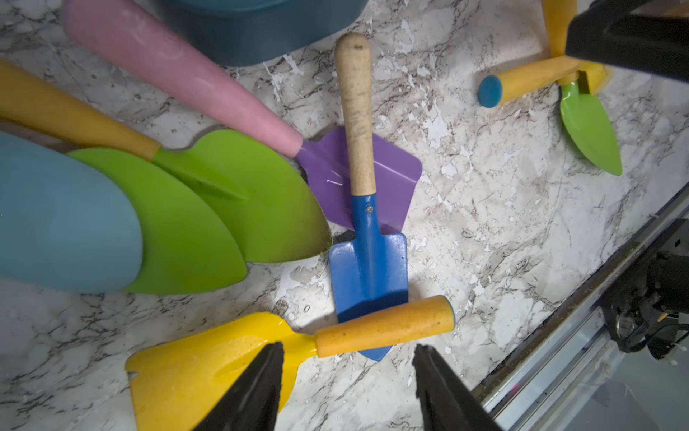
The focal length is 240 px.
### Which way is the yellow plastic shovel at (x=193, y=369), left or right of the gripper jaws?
For the yellow plastic shovel at (x=193, y=369), it's left.

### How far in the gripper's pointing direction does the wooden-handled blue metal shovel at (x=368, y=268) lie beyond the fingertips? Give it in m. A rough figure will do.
Close to 0.08 meters.

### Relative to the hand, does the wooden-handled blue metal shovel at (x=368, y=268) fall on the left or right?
Right!

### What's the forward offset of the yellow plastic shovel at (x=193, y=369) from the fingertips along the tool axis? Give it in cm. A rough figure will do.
Something like 3 centimeters.

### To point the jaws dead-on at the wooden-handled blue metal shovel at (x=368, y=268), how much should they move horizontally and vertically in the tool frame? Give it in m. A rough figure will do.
It's 0.02 meters right and 0.02 meters down.

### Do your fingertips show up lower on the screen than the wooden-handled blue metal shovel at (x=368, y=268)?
Yes.

